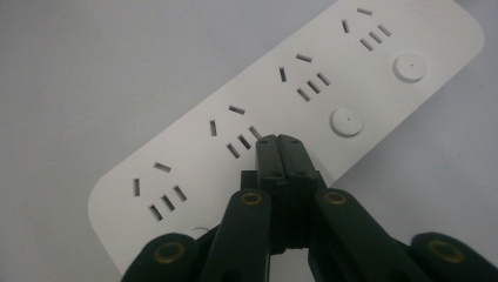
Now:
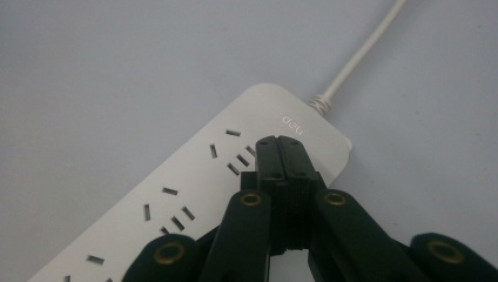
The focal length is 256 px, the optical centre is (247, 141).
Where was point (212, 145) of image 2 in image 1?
[343, 20]
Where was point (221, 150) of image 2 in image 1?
[353, 27]
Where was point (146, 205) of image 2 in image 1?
[281, 68]
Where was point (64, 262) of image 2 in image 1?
[207, 109]
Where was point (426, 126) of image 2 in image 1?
out of view
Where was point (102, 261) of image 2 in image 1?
[243, 112]
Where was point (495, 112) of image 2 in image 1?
out of view
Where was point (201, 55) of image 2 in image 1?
out of view
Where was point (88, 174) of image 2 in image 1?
[196, 53]
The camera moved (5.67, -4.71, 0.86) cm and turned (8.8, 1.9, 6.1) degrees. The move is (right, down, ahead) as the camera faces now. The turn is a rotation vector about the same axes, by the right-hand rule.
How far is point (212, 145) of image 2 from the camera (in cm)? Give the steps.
Same point in image 1: (343, 20)
Lens distortion: small
Corrected for the turn = (343, 20) rotated by (-8.8, -1.9, -6.1) degrees = (318, 58)
Shift in x = 318 - 212 = 106 px
Pixels from centre = 318 - 247 = 71 px
Depth = (focal length * move right - pixels from centre * move ahead) / shift = (256 * 5.67 - 71 * 0.86) / 106 = (1451.52 - 61.06) / 106 = 1390.46 / 106 = 13.1 cm
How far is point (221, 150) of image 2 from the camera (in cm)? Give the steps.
Same point in image 1: (353, 27)
Lens distortion: small
Corrected for the turn = (353, 27) rotated by (-8.8, -1.9, -6.1) degrees = (328, 63)
Shift in x = 328 - 221 = 107 px
Pixels from centre = 328 - 247 = 81 px
Depth = (focal length * move right - pixels from centre * move ahead) / shift = (256 * 5.67 - 81 * 0.86) / 107 = (1451.52 - 69.66) / 107 = 1381.86 / 107 = 12.9 cm
